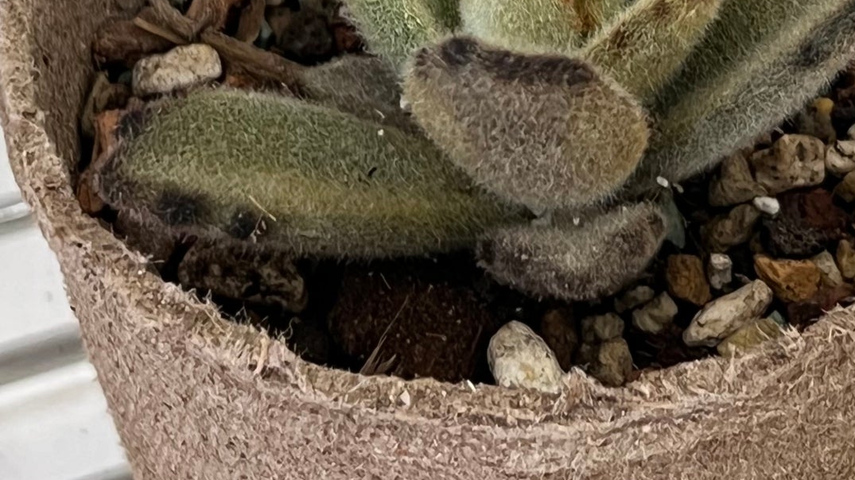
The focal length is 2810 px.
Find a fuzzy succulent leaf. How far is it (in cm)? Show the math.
Position in the image: (293, 178)
Opposite edges: (112, 150), (520, 208)
Apparent span = √((520 - 112)² + (208 - 150)²) = 412 px
Real span ≈ 2.9 cm
Distance = focal length · real span / apparent span = 2810 · 2.9 / 412 = 19.8 cm
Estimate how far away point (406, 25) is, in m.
0.20
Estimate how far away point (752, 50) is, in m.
0.20
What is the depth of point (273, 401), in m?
0.19
